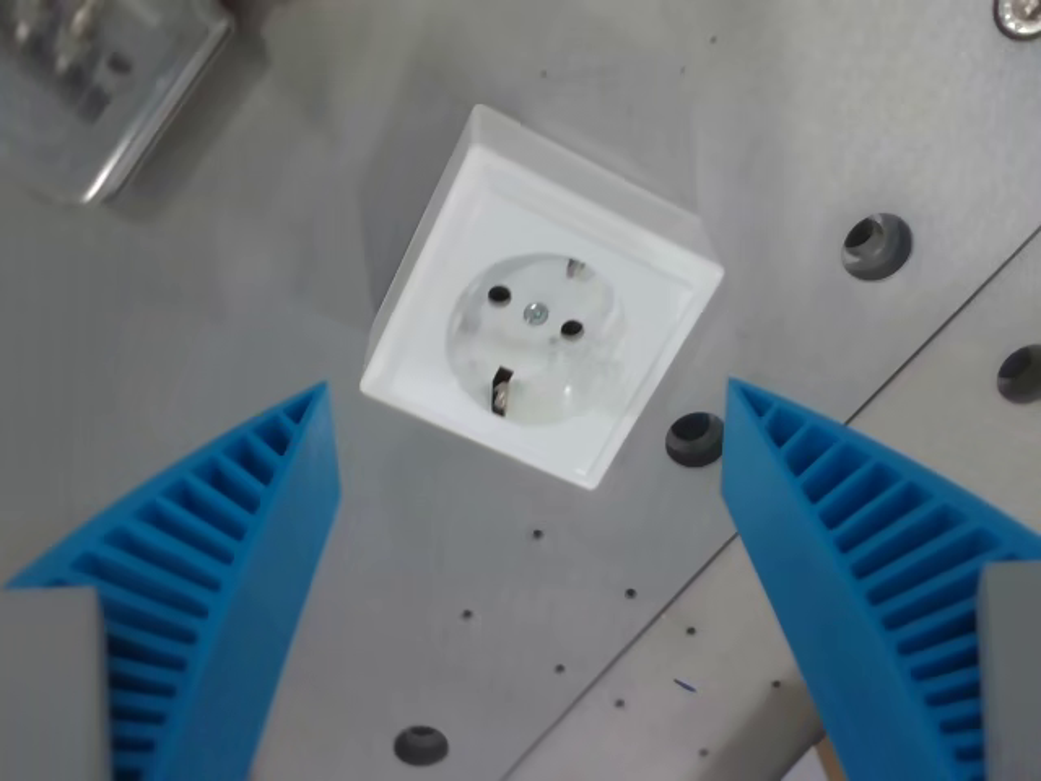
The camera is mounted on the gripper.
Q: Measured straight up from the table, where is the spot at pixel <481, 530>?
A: 0.000 m
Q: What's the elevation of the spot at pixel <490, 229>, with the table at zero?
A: 0.050 m
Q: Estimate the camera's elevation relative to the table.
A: 0.248 m
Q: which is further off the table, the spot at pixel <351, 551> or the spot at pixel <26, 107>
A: The spot at pixel <26, 107>
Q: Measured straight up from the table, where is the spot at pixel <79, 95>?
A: 0.020 m
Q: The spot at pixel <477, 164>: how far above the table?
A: 0.046 m
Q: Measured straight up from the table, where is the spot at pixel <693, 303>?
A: 0.049 m
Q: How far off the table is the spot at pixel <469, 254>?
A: 0.050 m
